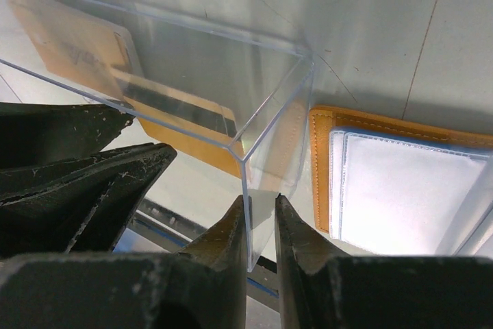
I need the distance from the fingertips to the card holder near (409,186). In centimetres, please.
About 6.9 cm
